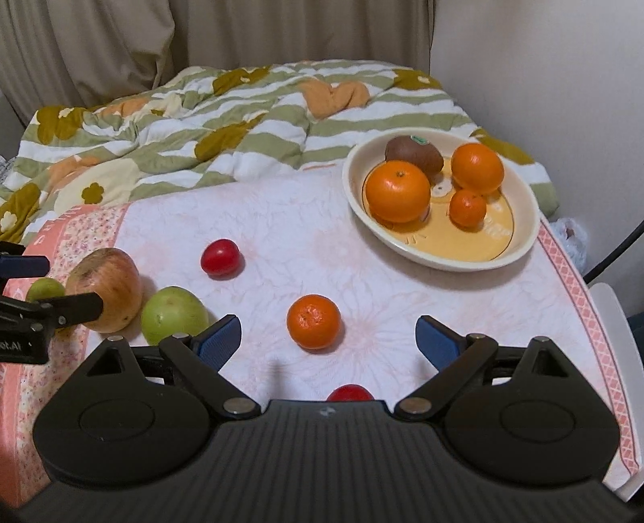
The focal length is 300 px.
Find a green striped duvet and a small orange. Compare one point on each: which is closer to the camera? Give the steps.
Green striped duvet: pixel (242, 117), depth ~ 77.2 cm
Small orange: pixel (313, 321), depth ~ 19.0 cm
Depths: 19.0 < 77.2
Closer: small orange
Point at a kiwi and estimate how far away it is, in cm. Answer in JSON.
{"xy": [415, 153], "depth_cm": 28.1}
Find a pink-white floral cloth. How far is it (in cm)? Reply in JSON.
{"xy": [322, 241], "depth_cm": 26.7}
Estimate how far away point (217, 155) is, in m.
0.675
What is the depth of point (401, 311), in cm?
22.3
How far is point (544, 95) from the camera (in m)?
0.580
